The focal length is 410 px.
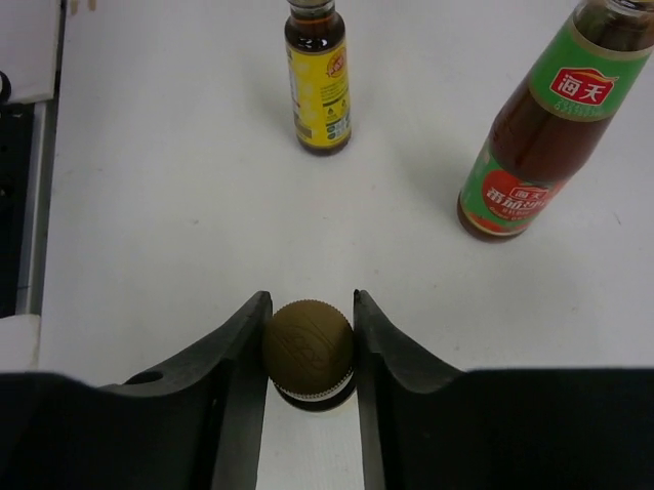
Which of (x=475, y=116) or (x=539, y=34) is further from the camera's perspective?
(x=539, y=34)

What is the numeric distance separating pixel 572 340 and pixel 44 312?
1.183 feet

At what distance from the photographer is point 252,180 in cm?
32.0

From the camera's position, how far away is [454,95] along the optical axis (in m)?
0.343

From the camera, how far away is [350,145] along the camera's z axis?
0.329m

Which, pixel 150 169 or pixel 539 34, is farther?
pixel 539 34

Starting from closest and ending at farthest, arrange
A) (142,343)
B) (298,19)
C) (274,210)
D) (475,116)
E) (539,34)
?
(298,19) → (142,343) → (274,210) → (475,116) → (539,34)

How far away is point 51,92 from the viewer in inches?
14.38

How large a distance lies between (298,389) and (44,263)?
0.930 ft

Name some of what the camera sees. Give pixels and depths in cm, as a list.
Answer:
- small yellow-labelled bottle (321,93): 26.3 cm

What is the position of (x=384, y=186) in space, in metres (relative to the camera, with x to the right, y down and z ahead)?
(0.044, -0.045, 0.311)

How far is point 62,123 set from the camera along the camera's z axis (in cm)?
35.5

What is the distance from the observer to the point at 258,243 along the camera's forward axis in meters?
0.298

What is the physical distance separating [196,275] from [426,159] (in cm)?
19.6

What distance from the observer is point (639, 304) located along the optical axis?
0.864 feet

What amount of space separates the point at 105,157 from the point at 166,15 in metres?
0.173

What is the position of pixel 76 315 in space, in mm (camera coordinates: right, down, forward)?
(-177, 49, 283)

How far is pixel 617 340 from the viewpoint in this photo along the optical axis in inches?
10.05
